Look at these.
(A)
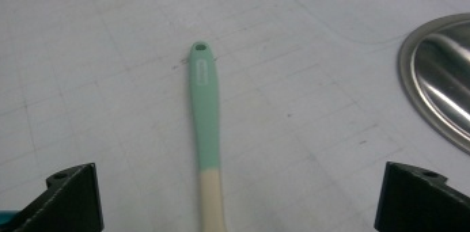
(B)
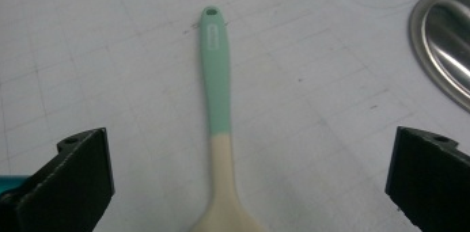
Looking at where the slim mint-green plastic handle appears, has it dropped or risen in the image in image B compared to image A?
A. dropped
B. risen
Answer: B
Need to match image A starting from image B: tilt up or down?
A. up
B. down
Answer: A
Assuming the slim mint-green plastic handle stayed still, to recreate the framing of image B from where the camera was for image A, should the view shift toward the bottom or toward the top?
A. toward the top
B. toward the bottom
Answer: B
